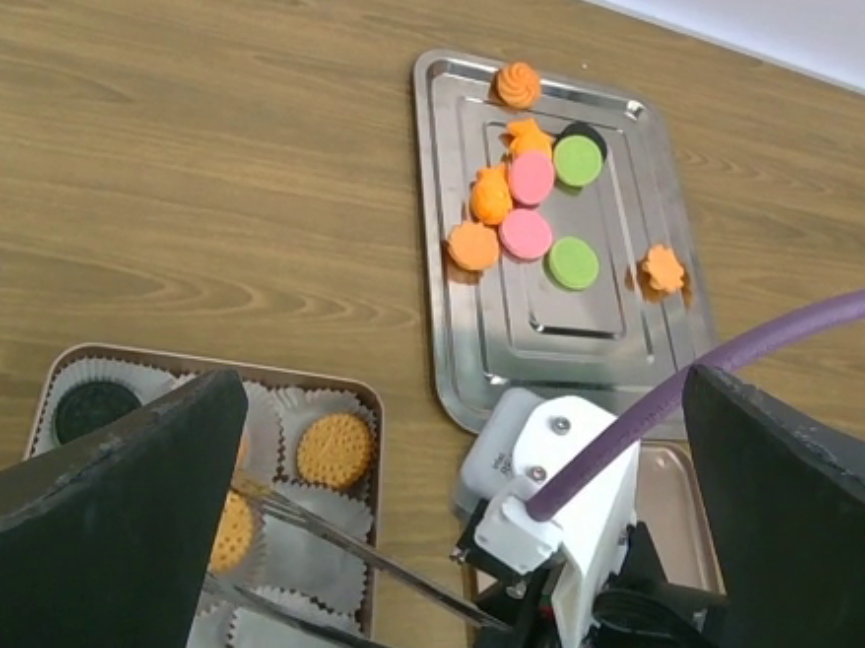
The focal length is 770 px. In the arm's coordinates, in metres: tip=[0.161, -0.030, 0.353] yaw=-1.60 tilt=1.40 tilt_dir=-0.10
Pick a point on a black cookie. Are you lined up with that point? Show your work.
Black cookie: at (93, 404)
Where the gripper would land, going straight down: (250, 594)
Offset right in the image ≈ -0.096 m
Offset up in the image ≈ 0.094 m
Image right, in the arm's axes = (cos(yaw), sin(yaw)) = (cos(-1.60), sin(-1.60)) = (-0.029, -1.000)
Image up, in the arm's axes = (-sin(yaw), cos(yaw)) = (1.000, -0.029)
Move = offset right × image right + offset up × image up = -0.096 × (-0.029, -1.000) + 0.094 × (1.000, -0.029) = (0.097, 0.093) m
Target = tip + move = (0.161, -0.030) + (0.097, 0.093) = (0.258, 0.063) m
Distance to move = √(0.097² + 0.093²) = 0.134 m
Lined up (within 0.02 m)? 0.134 ≥ 0.02, so no
